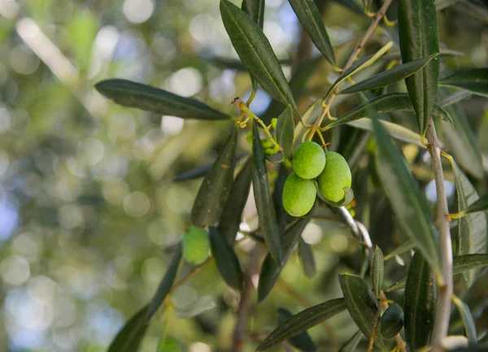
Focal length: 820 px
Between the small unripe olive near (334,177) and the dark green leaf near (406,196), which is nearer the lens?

The dark green leaf.

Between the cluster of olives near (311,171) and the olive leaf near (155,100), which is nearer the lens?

The cluster of olives.

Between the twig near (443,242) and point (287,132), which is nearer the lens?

The twig near (443,242).

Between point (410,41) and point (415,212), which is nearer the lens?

Point (415,212).

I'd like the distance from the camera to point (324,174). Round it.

Approximately 13 in.

